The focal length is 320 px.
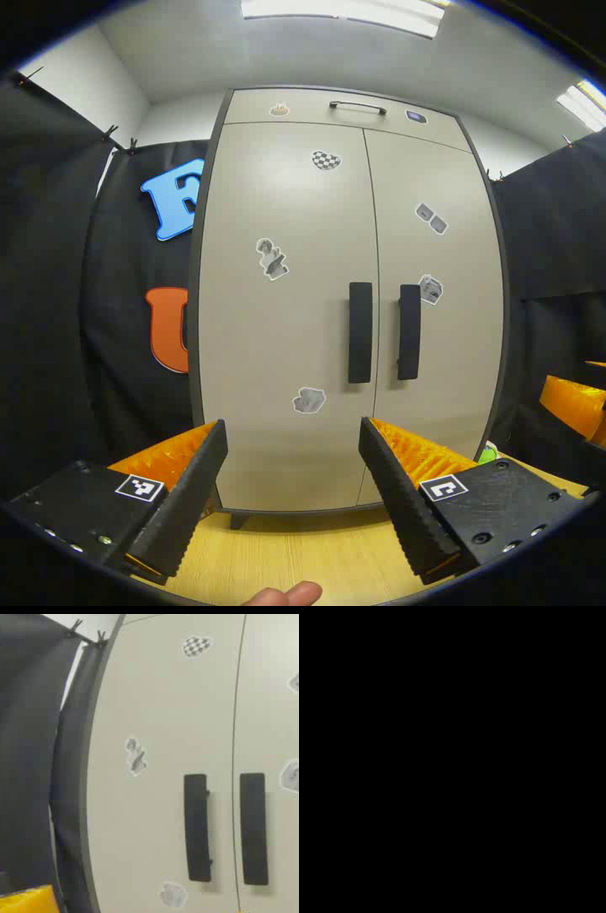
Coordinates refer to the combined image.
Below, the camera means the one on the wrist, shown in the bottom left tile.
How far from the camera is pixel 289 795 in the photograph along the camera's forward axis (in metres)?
0.347

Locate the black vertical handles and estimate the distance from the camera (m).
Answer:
(253, 829), 0.342 m

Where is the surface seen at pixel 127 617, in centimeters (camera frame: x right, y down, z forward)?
(-9.2, -33.2, 58.8)

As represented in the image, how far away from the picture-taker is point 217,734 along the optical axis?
416 mm

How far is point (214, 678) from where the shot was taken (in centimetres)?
44.0

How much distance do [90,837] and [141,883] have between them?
12.1cm

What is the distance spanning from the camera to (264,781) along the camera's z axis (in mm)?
342

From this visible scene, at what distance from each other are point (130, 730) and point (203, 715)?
0.421ft

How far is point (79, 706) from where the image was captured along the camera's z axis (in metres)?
1.312

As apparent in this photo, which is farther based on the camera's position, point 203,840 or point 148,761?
point 148,761

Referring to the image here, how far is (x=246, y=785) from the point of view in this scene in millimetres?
353

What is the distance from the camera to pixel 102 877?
0.493m

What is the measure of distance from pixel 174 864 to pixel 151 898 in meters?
0.080

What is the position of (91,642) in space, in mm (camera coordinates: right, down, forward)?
(-360, -627, 1379)

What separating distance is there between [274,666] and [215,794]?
0.220 meters

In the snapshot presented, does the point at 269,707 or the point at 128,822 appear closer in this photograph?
the point at 269,707

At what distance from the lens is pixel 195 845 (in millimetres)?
373

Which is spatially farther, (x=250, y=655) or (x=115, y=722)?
(x=115, y=722)
